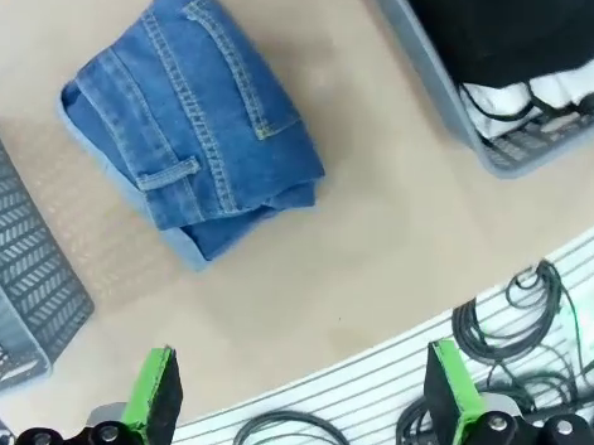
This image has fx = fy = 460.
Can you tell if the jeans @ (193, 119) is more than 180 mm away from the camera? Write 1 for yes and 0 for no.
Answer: 1
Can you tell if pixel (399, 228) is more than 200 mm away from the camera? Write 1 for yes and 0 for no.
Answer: 1
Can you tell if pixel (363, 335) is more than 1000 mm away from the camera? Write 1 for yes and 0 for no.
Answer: 0
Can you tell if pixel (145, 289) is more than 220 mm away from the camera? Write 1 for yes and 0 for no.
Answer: 1
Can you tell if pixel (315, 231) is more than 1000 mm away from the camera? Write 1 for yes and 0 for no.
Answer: 0
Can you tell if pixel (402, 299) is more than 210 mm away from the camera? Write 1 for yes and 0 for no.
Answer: 1
